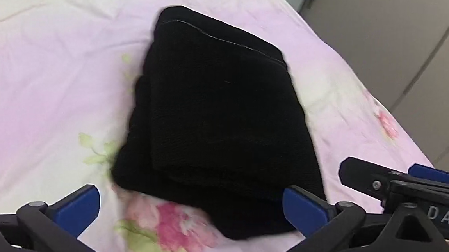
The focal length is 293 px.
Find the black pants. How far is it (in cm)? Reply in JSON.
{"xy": [220, 123], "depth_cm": 28.6}
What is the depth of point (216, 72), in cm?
32.8
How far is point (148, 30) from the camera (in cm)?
49.1
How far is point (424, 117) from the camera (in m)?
1.33
